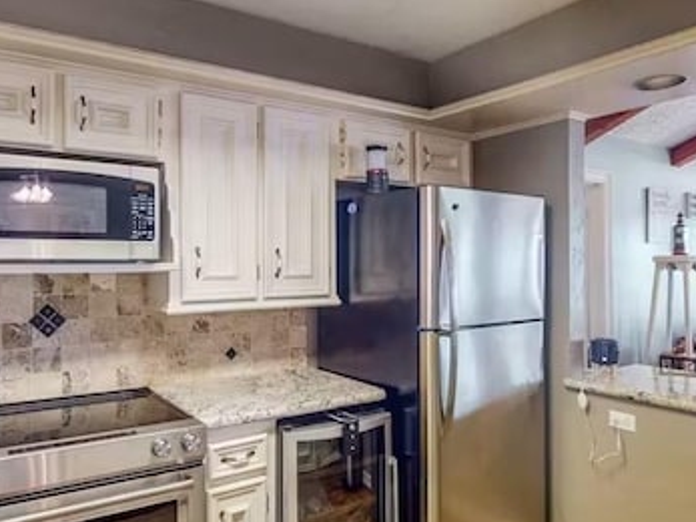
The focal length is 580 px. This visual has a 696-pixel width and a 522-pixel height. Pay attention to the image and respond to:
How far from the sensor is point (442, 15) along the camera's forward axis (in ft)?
7.96

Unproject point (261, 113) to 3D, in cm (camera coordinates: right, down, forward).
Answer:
(-37, -63, 247)

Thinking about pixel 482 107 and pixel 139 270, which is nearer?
pixel 139 270

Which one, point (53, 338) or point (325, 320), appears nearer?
point (53, 338)

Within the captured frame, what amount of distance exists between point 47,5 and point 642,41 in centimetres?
209

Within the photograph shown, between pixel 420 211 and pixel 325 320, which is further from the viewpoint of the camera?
pixel 325 320

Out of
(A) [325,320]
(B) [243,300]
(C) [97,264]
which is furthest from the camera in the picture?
(A) [325,320]

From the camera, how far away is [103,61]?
2.08 meters

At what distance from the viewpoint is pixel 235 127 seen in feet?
7.88

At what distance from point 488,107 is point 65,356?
7.03 ft

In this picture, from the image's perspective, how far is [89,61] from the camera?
2.08 m

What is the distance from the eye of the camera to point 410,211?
2.39 m

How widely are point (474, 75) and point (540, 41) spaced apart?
0.37 metres

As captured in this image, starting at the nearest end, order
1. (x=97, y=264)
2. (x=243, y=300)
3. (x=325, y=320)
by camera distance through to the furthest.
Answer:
(x=97, y=264) → (x=243, y=300) → (x=325, y=320)

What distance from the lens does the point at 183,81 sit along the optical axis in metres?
2.29

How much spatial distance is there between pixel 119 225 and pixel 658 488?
2.44 meters

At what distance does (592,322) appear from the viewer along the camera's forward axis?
456 centimetres

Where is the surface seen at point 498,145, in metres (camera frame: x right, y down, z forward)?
(0.81, -0.62, 3.13)

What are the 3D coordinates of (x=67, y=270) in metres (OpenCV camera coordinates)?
(-0.98, 0.03, 2.01)

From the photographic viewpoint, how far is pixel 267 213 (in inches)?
98.2

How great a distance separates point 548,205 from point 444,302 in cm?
91

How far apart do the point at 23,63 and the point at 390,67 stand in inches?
63.1

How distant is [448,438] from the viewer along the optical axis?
2.40 metres
